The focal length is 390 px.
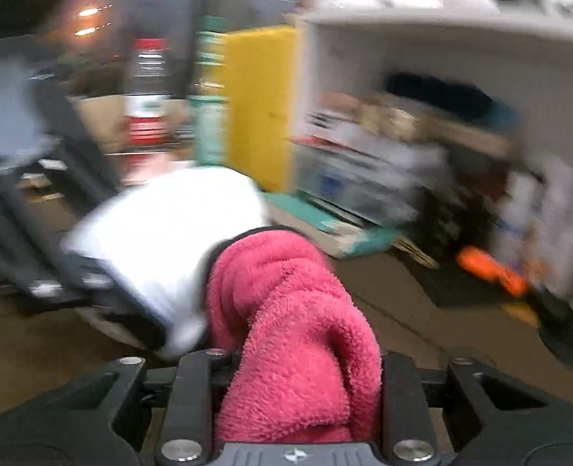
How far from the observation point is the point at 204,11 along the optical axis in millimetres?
922

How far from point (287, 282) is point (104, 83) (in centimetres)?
71.1

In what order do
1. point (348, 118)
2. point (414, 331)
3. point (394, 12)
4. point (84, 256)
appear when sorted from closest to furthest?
point (84, 256) < point (414, 331) < point (394, 12) < point (348, 118)

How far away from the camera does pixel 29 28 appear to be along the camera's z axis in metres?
0.14

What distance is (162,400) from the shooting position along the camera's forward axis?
0.287ft

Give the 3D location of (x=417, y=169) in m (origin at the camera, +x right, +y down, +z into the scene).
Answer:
(0.128, -0.063, 0.369)

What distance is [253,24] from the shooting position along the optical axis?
102.9cm

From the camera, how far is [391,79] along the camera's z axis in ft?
1.62

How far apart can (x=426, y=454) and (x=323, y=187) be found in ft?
1.23

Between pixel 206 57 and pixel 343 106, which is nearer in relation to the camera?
pixel 343 106

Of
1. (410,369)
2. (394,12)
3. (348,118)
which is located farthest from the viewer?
(348,118)

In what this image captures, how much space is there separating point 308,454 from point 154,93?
0.68 metres

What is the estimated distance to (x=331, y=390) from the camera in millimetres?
80

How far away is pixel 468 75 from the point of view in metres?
0.43

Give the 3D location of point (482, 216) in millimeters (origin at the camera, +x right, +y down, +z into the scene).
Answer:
(191, -17, 354)

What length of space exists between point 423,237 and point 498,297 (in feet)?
0.32

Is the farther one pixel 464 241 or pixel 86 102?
pixel 86 102

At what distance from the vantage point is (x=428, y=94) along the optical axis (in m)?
0.44

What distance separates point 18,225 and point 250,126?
42.5 centimetres

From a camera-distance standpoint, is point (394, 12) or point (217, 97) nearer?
point (394, 12)

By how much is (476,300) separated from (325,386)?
0.881 feet

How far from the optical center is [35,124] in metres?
0.16

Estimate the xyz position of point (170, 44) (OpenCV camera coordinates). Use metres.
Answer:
(-0.312, -0.502, 0.937)
